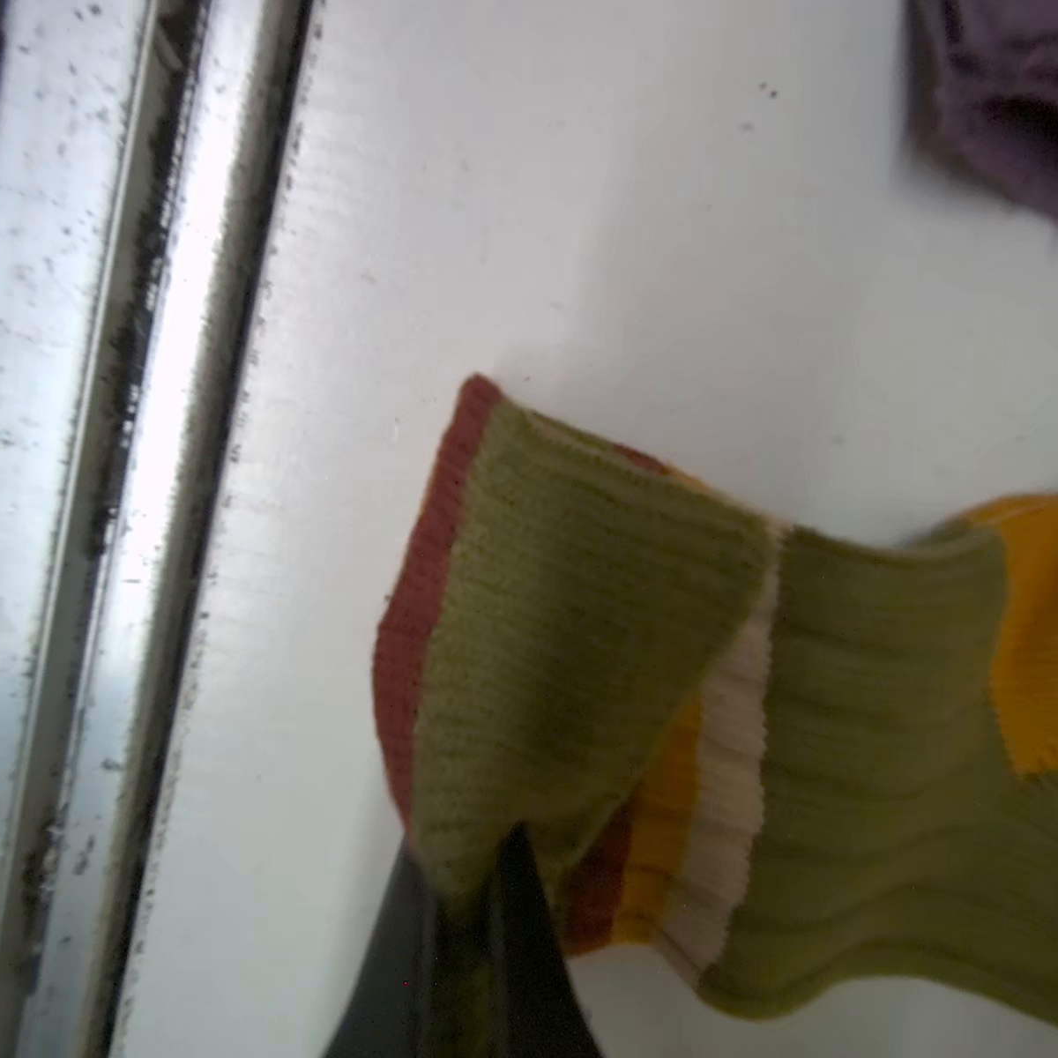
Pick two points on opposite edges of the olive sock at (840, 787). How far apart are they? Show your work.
Physical size ≈ 8.2 cm
Edges: (800, 1008), (884, 549)
Size in the image = sqrt((884 - 800)^2 + (1008 - 549)^2) = 467 px
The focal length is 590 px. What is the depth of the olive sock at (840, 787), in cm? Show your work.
Distance = focal length * physical size / size in the image = 590 * 8.2 / 467 = 10.4 cm
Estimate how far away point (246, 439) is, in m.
0.105
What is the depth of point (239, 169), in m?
0.100
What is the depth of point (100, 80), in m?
0.096
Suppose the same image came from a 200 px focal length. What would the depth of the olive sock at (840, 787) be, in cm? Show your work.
Distance = focal length * physical size / size in the image = 200 * 8.2 / 467 = 3.5 cm
